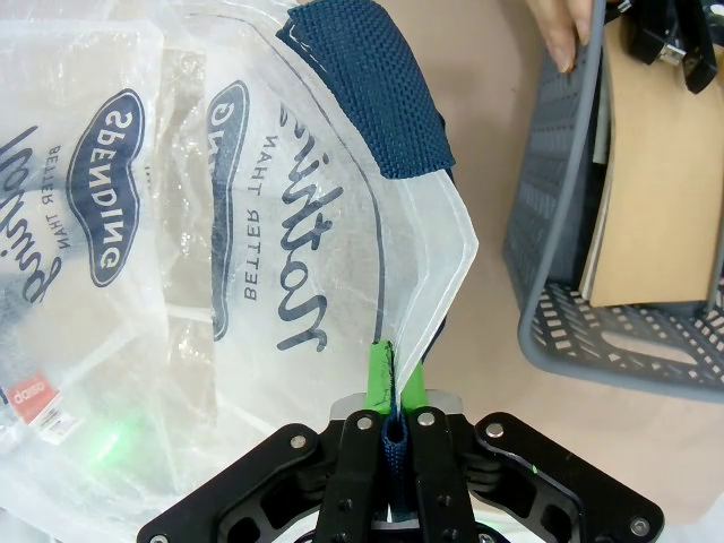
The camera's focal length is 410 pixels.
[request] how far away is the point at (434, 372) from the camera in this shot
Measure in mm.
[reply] It's roughly 341 mm from the lens.
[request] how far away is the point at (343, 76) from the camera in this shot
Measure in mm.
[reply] It's roughly 115 mm from the lens.
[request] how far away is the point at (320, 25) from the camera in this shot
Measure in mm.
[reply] It's roughly 109 mm from the lens.
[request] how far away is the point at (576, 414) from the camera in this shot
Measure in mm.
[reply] It's roughly 321 mm from the lens.
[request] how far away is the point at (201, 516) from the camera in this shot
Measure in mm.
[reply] It's roughly 74 mm from the lens.
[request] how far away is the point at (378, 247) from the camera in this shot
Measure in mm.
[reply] It's roughly 133 mm from the lens.
